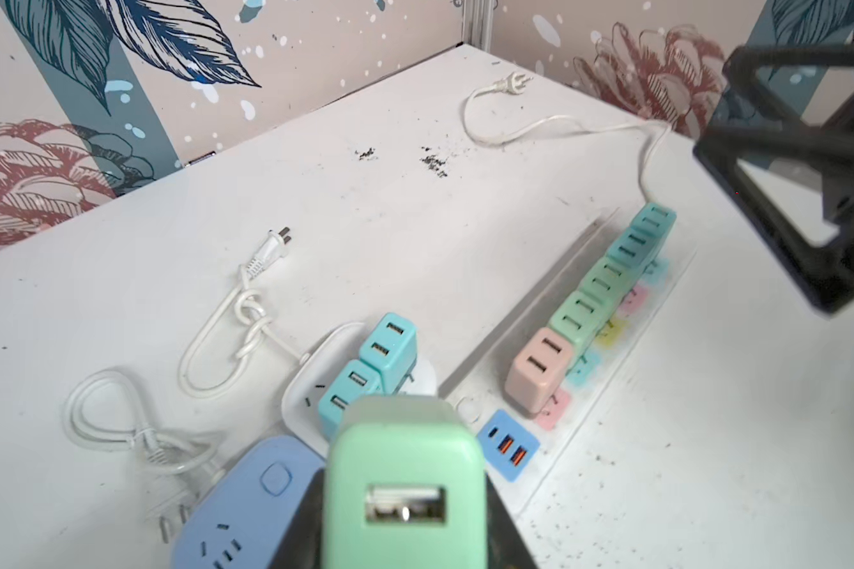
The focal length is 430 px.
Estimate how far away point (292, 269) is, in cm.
44.3
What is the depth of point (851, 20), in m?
0.44
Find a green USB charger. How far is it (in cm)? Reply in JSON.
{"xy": [403, 541], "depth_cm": 6.8}
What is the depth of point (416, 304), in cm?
40.8
